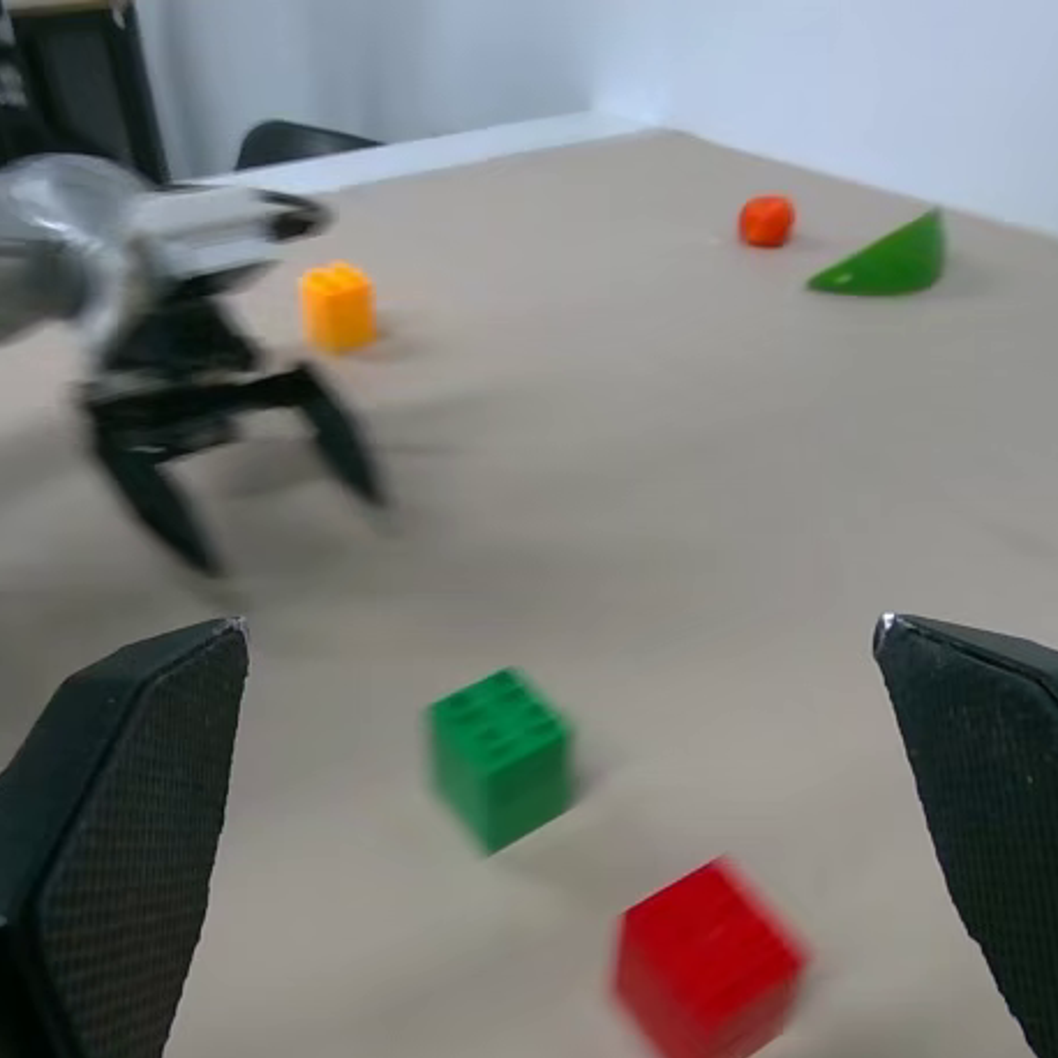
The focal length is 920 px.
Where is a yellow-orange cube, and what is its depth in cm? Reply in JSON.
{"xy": [338, 303], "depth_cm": 50.3}
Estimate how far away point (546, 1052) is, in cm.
21.3
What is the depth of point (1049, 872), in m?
0.073
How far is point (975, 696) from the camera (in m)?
0.083
